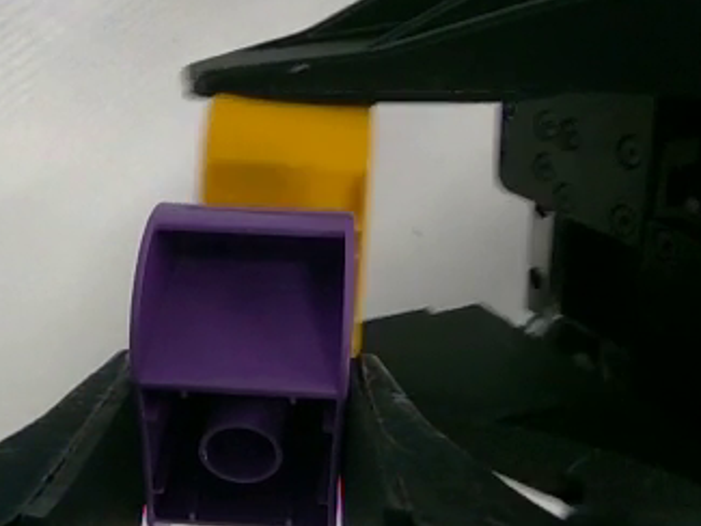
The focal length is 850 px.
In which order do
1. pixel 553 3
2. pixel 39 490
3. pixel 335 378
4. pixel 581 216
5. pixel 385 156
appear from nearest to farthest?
1. pixel 39 490
2. pixel 335 378
3. pixel 553 3
4. pixel 581 216
5. pixel 385 156

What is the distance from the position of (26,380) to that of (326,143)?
22.6 centimetres

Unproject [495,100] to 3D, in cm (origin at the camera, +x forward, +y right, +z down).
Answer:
(15.2, 2.5, -2.9)

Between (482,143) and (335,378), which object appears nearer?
(335,378)

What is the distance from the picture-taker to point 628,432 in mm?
174

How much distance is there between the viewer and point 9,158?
0.32 m

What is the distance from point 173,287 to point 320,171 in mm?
39

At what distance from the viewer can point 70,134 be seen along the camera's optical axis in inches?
13.31

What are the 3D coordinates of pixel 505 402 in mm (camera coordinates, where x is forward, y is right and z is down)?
(181, 32, 29)

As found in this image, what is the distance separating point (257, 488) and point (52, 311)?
0.23 meters

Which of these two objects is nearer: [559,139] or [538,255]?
[559,139]

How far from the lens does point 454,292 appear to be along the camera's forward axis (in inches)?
18.67

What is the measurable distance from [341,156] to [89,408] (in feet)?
0.22

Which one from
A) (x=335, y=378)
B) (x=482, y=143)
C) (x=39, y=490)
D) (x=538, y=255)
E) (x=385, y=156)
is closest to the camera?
(x=39, y=490)

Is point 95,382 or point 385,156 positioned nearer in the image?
point 95,382

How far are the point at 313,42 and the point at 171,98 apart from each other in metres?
0.21

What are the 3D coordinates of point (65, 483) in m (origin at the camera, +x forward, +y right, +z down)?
(0.086, -0.030, 0.023)

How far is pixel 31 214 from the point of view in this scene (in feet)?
1.08

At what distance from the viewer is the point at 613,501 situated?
0.554 feet

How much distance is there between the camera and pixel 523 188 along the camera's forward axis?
8.25 inches

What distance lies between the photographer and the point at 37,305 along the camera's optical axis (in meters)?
0.33

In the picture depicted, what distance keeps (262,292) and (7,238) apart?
0.23 meters

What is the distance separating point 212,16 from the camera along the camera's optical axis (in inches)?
14.88
